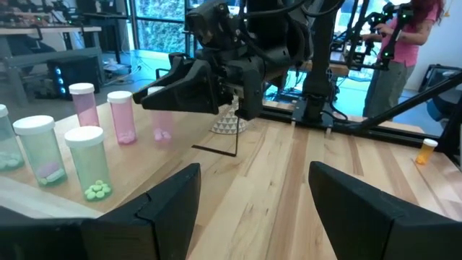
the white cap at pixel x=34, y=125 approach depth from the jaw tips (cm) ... 8.3
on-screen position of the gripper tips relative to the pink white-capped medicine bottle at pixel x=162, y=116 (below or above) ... below
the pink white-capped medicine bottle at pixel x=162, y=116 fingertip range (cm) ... 21.3
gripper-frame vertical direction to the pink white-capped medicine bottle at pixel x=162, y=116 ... down
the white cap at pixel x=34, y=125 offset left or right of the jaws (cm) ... left: 17.4
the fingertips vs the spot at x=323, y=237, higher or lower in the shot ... higher
